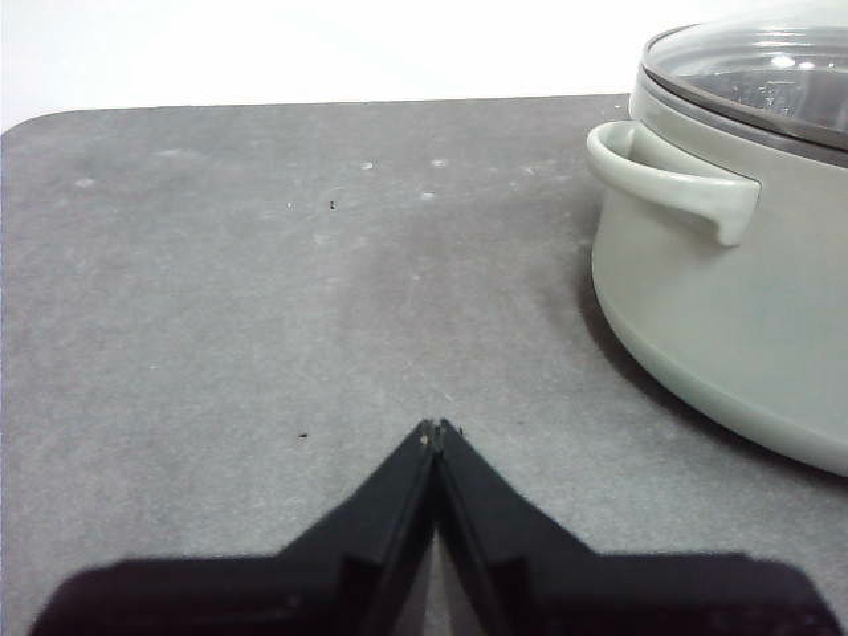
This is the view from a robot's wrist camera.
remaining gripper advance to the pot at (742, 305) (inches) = 4.2
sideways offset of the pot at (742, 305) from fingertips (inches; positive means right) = 4.5
